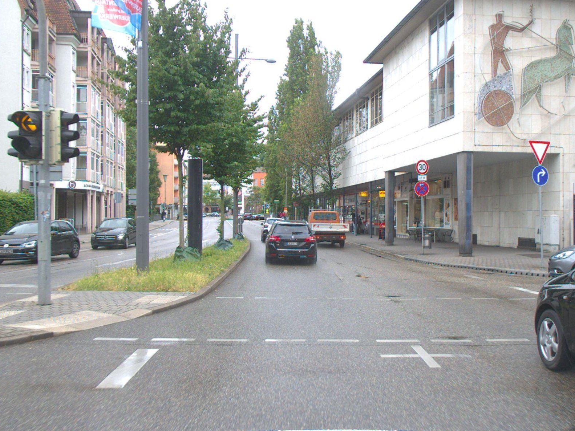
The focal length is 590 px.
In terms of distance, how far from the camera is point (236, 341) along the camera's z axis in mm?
7394

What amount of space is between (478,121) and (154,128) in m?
12.2

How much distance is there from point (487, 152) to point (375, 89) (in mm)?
18552

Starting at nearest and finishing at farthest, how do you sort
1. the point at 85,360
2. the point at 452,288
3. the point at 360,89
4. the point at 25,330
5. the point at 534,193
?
1. the point at 85,360
2. the point at 25,330
3. the point at 452,288
4. the point at 534,193
5. the point at 360,89

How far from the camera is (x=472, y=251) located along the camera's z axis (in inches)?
978

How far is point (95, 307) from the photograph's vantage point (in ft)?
32.2

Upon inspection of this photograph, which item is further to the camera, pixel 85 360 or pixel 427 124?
pixel 427 124

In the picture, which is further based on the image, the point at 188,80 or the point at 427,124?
the point at 427,124

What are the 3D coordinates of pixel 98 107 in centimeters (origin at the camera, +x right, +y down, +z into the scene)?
(-1735, -944, 5468)

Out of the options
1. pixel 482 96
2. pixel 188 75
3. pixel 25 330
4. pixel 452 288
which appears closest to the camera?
pixel 25 330

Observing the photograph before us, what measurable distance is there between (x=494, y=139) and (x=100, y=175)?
41.9m

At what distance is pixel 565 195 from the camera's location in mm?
22294

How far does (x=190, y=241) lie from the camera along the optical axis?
61.2ft

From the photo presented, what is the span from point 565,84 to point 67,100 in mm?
40291

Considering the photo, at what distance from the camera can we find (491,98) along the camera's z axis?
2191cm

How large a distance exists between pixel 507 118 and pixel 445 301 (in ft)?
43.0

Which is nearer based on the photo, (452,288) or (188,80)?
(452,288)

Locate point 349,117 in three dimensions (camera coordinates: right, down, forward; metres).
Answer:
(5.05, -7.58, 47.61)

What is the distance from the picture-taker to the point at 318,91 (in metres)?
47.4

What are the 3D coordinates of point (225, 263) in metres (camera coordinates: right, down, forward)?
(-1.76, 1.30, 16.64)

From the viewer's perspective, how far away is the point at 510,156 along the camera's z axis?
2309 cm

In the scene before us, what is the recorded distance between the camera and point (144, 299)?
1083cm

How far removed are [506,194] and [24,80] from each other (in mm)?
35834
